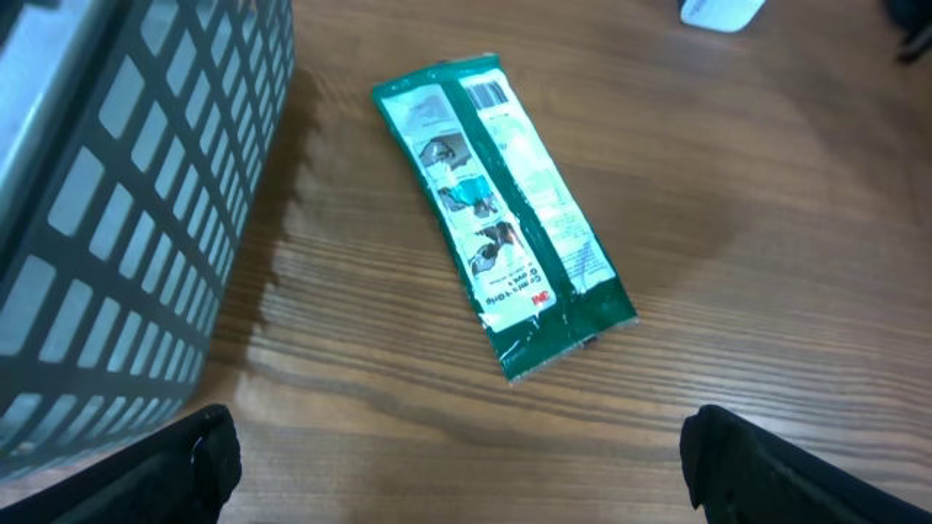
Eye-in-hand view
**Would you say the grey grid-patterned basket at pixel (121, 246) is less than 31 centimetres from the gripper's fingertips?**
Yes.

